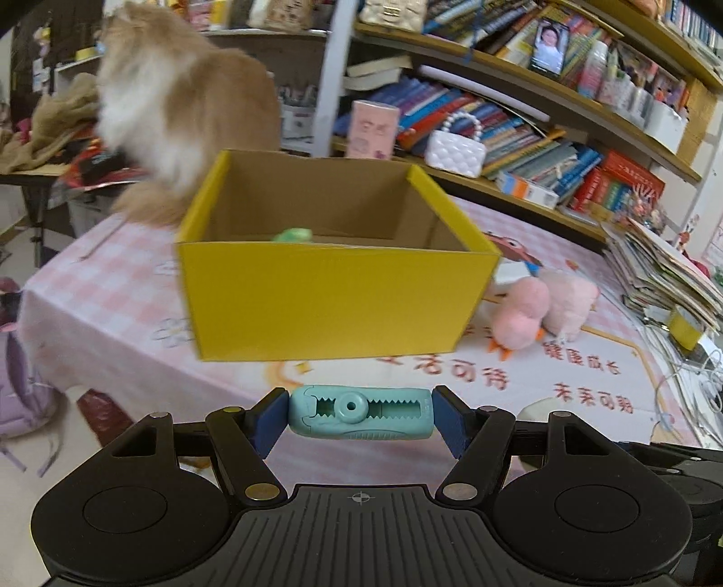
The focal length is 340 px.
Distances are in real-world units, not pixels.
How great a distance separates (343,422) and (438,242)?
0.257 m

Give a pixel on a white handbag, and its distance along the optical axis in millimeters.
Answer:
(455, 151), 644 millimeters

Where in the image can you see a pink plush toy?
[569,300]

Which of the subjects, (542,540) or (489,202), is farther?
(489,202)

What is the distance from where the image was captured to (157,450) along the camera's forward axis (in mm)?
67

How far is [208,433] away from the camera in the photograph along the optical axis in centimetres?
8.4

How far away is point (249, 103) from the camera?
1.271ft

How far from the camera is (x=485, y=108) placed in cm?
62.2

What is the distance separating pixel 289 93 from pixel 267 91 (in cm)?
47.2

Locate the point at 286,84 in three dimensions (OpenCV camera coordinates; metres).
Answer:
(-0.219, -0.653, 0.791)

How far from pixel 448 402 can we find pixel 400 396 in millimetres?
25

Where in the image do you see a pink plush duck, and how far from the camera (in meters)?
(519, 318), 0.305 meters

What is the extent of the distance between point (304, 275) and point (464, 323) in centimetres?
15.7

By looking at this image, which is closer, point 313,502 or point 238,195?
point 313,502

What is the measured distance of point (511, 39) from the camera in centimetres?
49.8

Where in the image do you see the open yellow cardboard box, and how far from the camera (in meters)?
[334, 300], 0.250 meters

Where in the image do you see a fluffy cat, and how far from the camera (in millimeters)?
[176, 104], 329 millimeters

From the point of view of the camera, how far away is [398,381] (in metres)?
0.290

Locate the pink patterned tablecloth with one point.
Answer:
(564, 379)

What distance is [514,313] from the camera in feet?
1.012

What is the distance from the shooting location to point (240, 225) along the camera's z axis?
1.323 feet

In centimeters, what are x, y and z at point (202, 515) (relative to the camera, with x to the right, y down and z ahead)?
(-3.0, 3.8, 4.9)

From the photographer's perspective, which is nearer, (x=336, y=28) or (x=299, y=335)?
(x=299, y=335)
